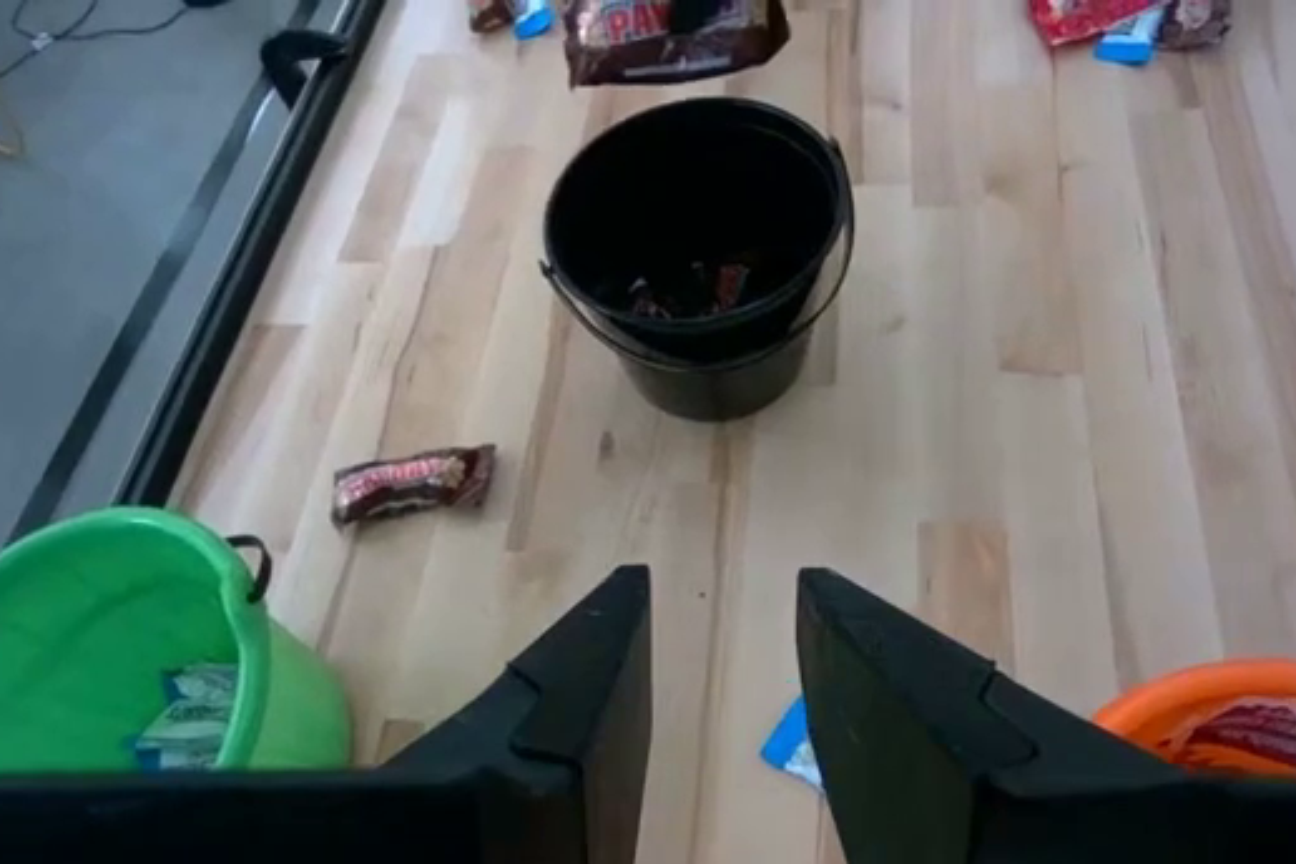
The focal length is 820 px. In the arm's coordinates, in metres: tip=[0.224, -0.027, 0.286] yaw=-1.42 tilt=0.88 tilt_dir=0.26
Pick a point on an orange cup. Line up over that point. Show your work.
Orange cup: at (1257, 717)
Spot straight below the gripper: (766, 830)
Error right in the image ≈ 0.154 m
Error up in the image ≈ 0.018 m
Image right, in the arm's axes = (cos(yaw), sin(yaw)) = (cos(-1.42), sin(-1.42)) = (0.150, -0.989)
Image up, in the arm's axes = (-sin(yaw), cos(yaw)) = (0.989, 0.150)
Move = error right × image right + error up × image up = 0.154 × (0.150, -0.989) + 0.018 × (0.989, 0.150) = (0.041, -0.150) m
New position = tip + move = (0.224, -0.027) + (0.041, -0.150) = (0.265, -0.177) m
Length of the move = √(0.041² + (-0.150)²) = 0.156 m
Lined up before the move (within 0.02 m)? 0.156 ≥ 0.02, so no
